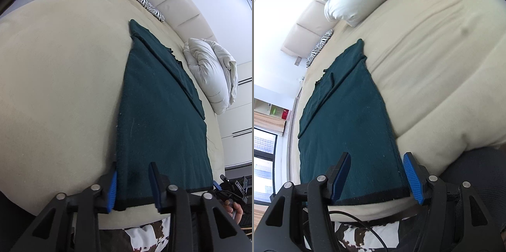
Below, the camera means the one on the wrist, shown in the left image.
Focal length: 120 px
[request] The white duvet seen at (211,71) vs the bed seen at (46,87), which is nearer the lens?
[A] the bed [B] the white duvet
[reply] A
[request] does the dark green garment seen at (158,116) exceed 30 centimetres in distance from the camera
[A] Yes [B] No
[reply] B
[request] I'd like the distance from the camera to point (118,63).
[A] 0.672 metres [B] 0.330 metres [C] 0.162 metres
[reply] C
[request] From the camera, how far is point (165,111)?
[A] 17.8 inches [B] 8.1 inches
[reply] B
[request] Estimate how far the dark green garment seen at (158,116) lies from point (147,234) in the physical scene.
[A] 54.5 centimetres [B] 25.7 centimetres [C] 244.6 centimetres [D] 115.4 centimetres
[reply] B
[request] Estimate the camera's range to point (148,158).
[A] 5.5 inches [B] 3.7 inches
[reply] A
